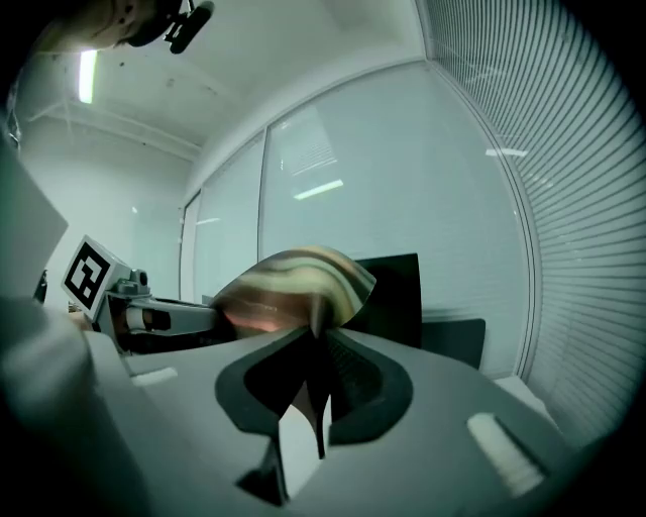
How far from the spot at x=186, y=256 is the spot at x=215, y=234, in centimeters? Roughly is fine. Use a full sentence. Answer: The spot at x=215, y=234 and the spot at x=186, y=256 are 110 centimeters apart.
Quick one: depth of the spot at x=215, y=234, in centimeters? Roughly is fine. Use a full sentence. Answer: The z-distance from the camera to the spot at x=215, y=234 is 116 centimeters.
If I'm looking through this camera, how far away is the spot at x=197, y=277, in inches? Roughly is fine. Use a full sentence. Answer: The spot at x=197, y=277 appears at a camera distance of 53 inches.
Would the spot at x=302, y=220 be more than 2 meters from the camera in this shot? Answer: no
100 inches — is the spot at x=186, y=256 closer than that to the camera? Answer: yes
